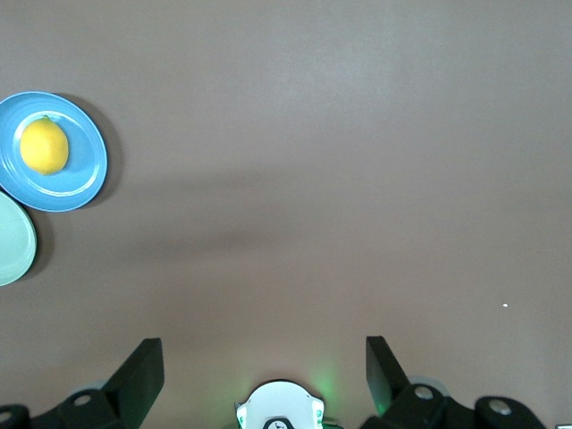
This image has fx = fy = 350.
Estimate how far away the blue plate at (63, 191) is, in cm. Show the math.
True span ≈ 19.7 cm
Edges: (53, 95), (53, 211)
Span in the image = 211 - 95 = 116 px
Distance from the camera = focal length · true span / span in the image = 350 · 19.7 / 116 = 59.4 cm
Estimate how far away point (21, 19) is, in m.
0.537
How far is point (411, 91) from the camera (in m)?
0.574
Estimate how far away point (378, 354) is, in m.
0.131
